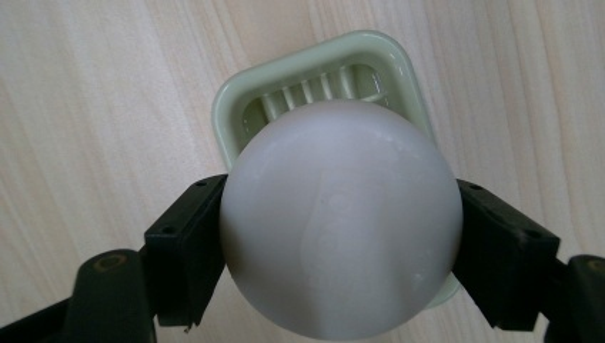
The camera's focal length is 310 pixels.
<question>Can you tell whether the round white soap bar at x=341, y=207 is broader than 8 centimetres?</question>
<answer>no</answer>
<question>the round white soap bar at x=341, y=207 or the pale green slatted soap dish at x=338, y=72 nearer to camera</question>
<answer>round white soap bar</answer>
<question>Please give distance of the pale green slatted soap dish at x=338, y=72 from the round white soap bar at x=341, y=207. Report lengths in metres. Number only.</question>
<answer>0.088</answer>
